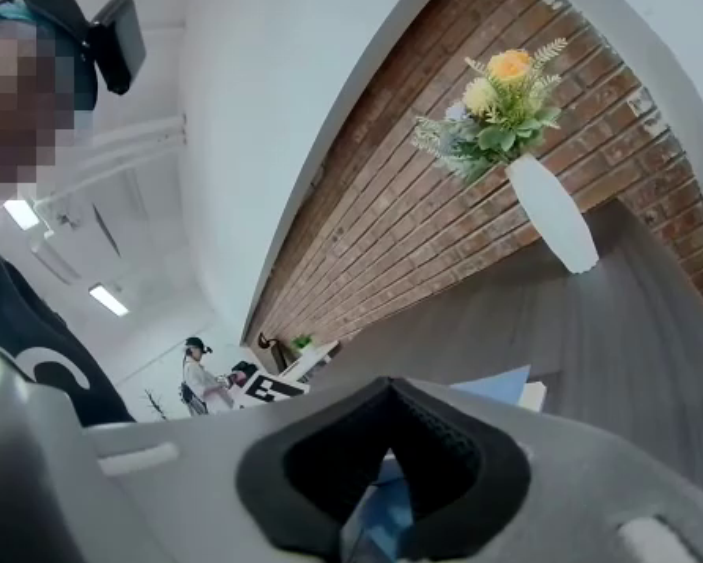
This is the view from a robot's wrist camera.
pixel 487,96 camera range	0.232 metres.
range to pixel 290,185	0.918 metres.
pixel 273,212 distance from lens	1.113 metres.
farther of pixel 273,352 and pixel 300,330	Pixel 273,352.
